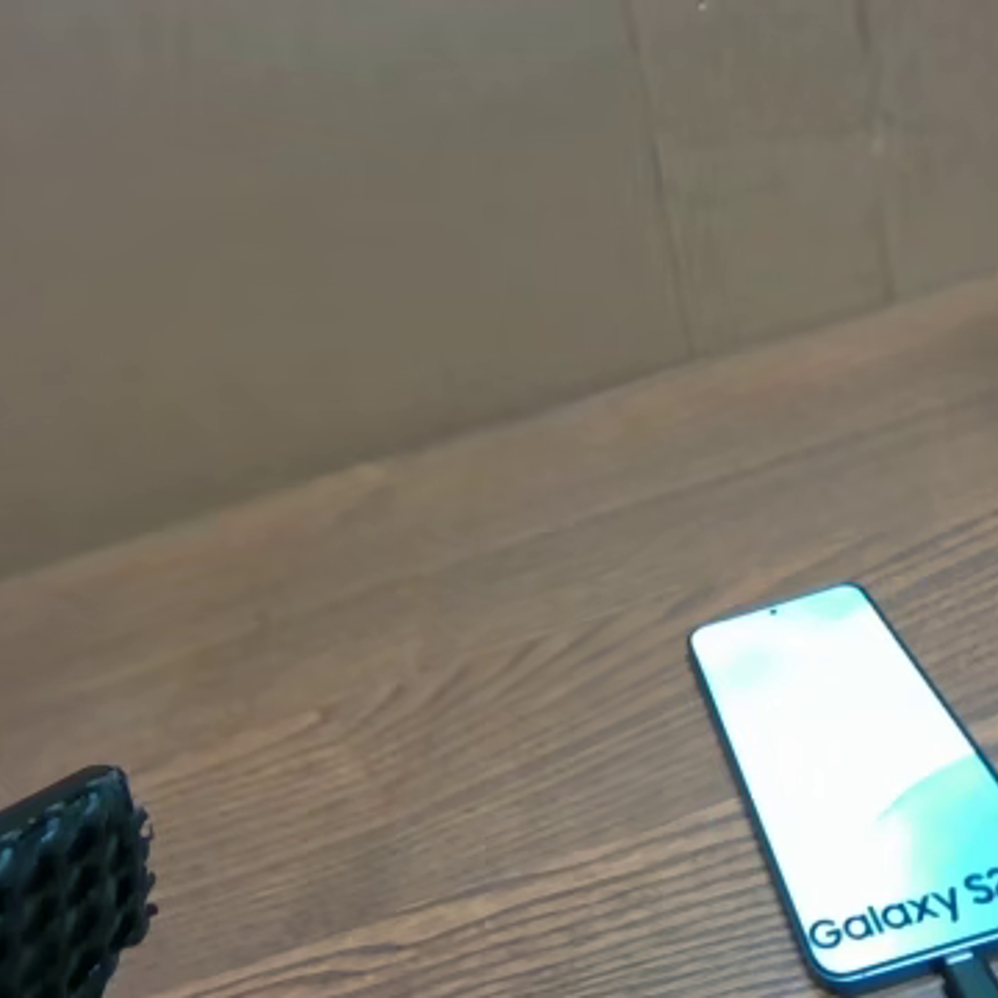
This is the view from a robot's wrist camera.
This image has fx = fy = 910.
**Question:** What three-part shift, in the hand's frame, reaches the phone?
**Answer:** Right: 3.8 inches, down: 5.3 inches, forward: 4.8 inches.

